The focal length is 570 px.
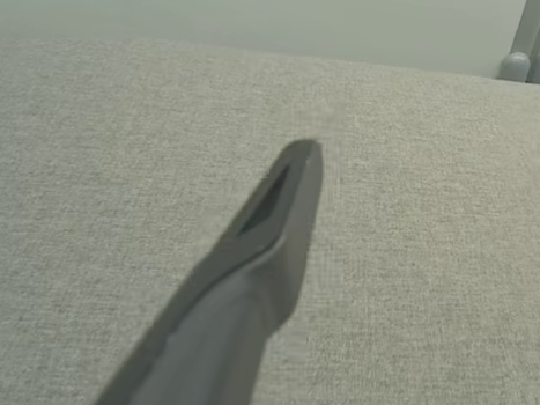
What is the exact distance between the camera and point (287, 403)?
0.21 metres

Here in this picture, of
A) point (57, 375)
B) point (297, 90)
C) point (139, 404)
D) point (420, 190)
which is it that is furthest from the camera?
point (297, 90)

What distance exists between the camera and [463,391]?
0.679 ft

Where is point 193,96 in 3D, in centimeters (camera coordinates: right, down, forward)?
(-4.2, -6.1, 34.0)

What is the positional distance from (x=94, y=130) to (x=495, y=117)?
0.23m

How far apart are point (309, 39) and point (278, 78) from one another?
34.2cm

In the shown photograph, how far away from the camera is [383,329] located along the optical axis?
0.23m

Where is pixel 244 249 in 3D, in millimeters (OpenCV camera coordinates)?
(-3, 6, 83)

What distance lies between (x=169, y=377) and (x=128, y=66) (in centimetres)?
32.3

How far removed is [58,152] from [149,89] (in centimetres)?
6.7

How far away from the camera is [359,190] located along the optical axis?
281 millimetres

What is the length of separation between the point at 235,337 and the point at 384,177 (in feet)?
0.73

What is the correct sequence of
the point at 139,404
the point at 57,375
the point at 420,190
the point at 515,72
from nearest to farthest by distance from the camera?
1. the point at 139,404
2. the point at 57,375
3. the point at 420,190
4. the point at 515,72

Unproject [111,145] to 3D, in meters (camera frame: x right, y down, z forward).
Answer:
(-0.075, -0.030, 0.305)

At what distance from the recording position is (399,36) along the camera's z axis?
67.1 centimetres

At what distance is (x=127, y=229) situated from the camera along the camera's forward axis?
0.26m

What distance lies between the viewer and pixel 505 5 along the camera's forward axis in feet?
2.07

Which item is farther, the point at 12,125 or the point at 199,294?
the point at 12,125

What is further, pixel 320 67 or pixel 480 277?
pixel 320 67

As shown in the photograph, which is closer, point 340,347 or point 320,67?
point 340,347

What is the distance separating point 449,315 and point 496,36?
54.3cm

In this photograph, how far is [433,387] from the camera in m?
0.21

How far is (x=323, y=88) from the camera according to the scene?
1.166ft
